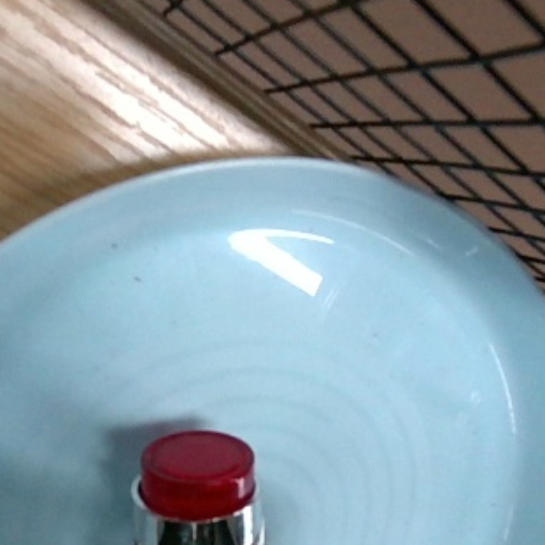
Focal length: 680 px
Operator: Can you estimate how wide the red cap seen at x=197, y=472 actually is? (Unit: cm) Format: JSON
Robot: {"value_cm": 2.1}
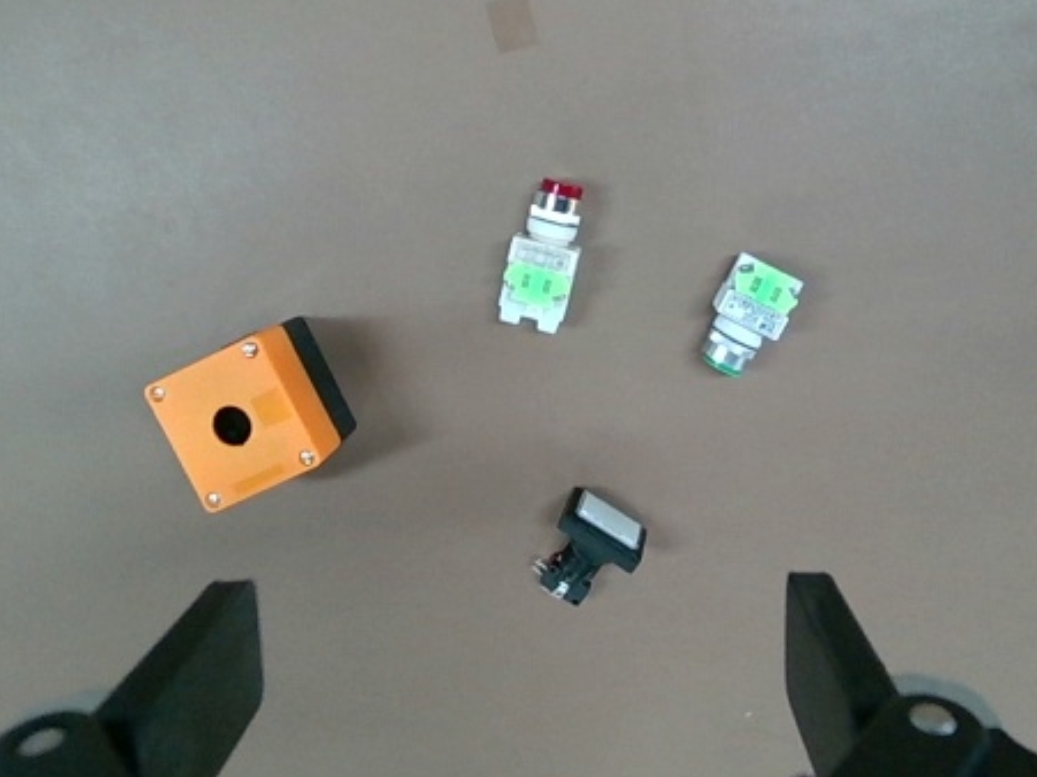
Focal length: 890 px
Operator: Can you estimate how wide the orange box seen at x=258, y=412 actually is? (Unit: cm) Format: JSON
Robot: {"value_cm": 8.9}
